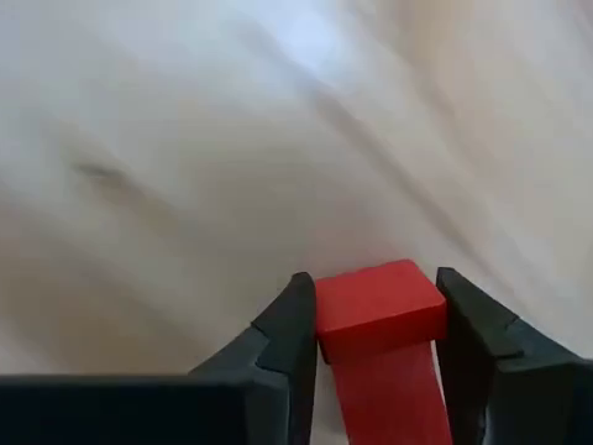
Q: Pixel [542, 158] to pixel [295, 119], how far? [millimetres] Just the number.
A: 73
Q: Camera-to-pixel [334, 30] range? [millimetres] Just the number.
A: 105
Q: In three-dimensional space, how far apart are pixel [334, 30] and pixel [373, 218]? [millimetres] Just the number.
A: 52
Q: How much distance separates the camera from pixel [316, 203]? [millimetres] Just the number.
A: 115
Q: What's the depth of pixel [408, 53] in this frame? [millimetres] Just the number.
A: 106
